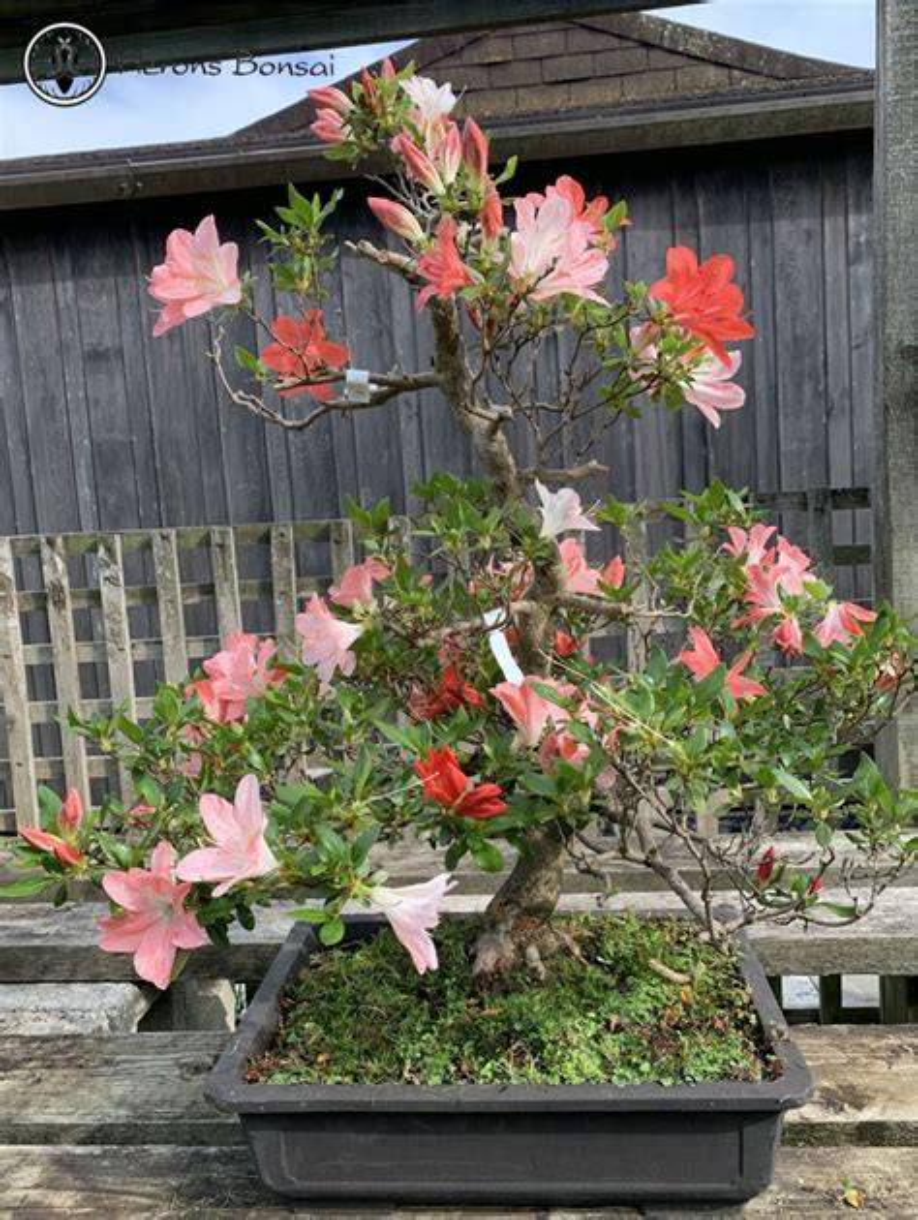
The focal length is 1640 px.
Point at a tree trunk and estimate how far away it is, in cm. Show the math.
Position in the image: (537, 632)
Endpoints: (450, 306), (537, 969)
Span in the image = √((537 − 450)² + (969 − 306)²) = 669 px
True span ≈ 46.1 cm
Depth = focal length × true span / span in the image = 1640 × 46.1 / 669 = 113.0 cm
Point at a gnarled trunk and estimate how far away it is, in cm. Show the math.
Position in the image: (523, 907)
Endpoints: (485, 980), (556, 825)
Span in the image = √((556 − 485)² + (980 − 825)²) = 170 px
True span ≈ 12.0 cm
Depth = focal length × true span / span in the image = 1640 × 12.0 / 170 = 115.8 cm
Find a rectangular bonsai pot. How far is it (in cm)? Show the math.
Position in the image: (502, 1126)
Endpoints: (206, 1091), (775, 1137)
Span in the image = √((775 − 206)² + (1137 − 1091)²) = 571 px
True span ≈ 35.2 cm
Depth = focal length × true span / span in the image = 1640 × 35.2 / 571 = 101.1 cm
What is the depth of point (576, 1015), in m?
1.074
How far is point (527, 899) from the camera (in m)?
1.152
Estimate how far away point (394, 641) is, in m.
1.132
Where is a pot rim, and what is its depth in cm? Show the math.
Position in the image: (489, 1098)
Endpoints: (221, 1058), (808, 1075)
Span in the image = √((808 − 221)² + (1075 − 1058)²) = 587 px
True span ≈ 35.8 cm
Depth = focal length × true span / span in the image = 1640 × 35.8 / 587 = 100.0 cm
